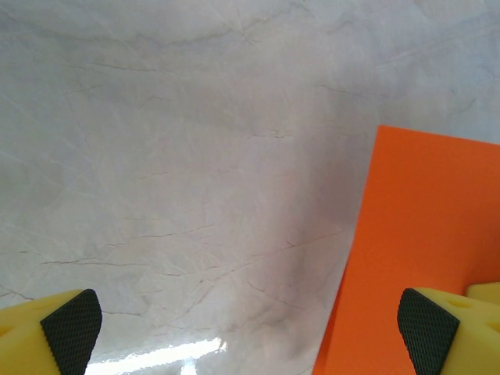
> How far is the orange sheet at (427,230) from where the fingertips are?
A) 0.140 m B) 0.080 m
A
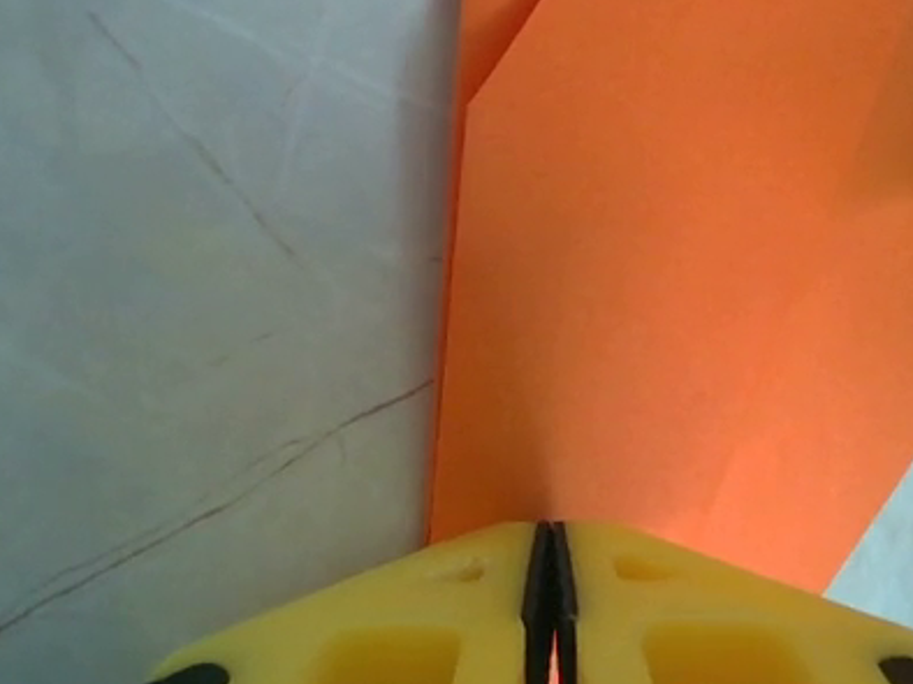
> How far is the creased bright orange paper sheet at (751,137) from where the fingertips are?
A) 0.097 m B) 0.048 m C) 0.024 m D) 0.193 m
B
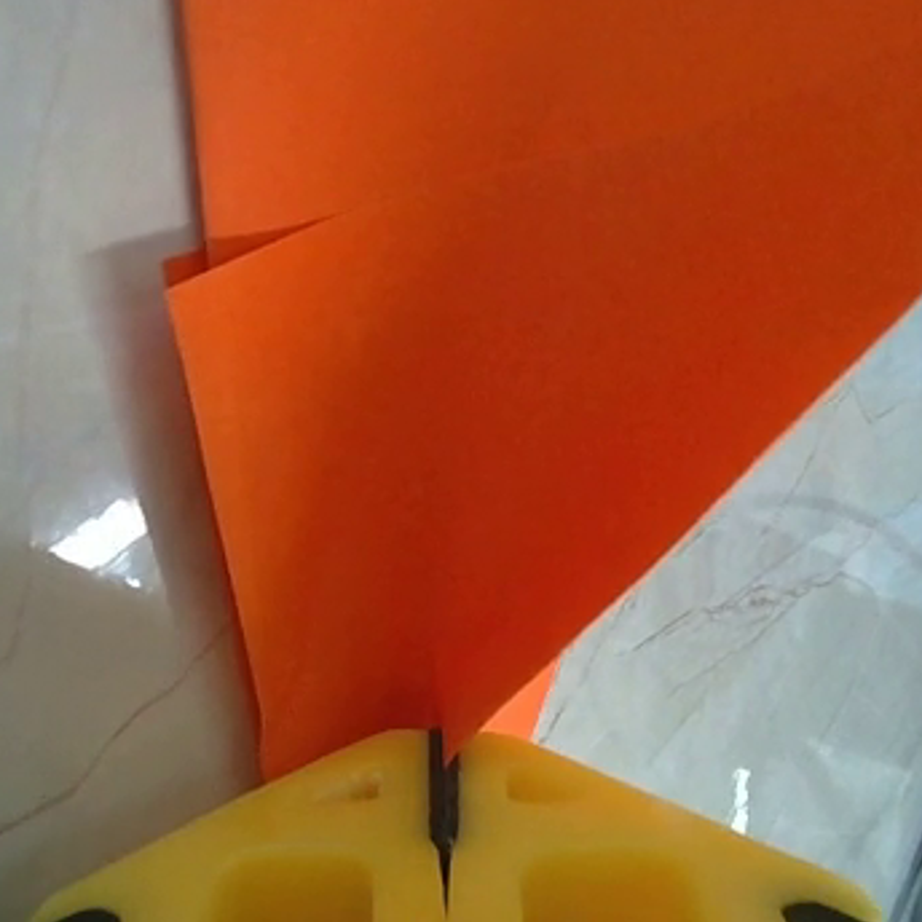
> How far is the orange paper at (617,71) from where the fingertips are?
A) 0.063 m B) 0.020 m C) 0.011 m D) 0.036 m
A
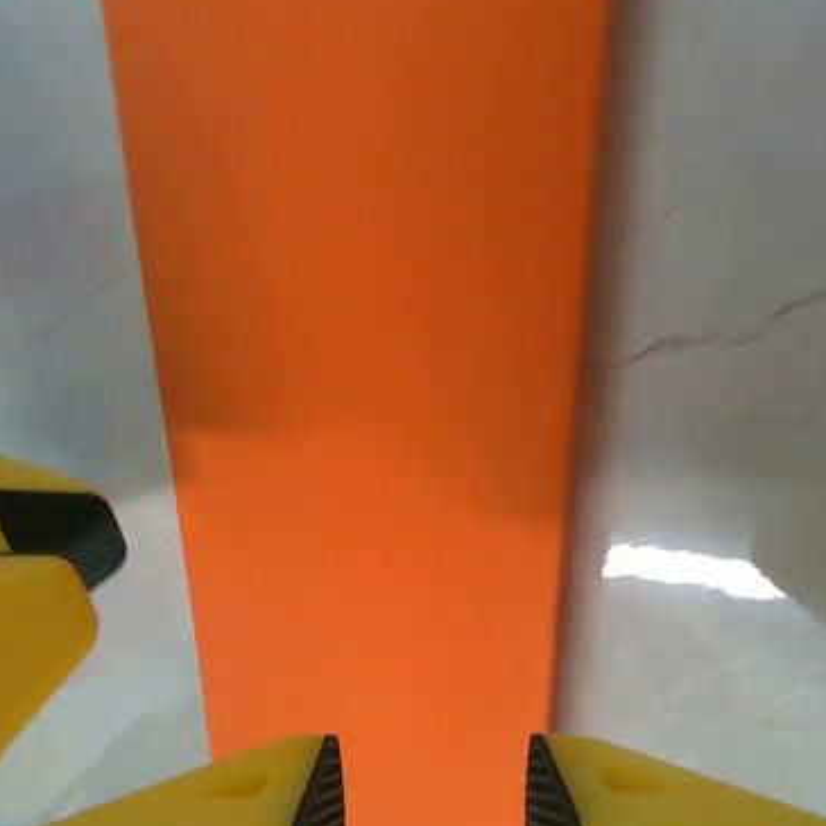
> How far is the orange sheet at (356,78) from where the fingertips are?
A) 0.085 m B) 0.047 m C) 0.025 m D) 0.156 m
A
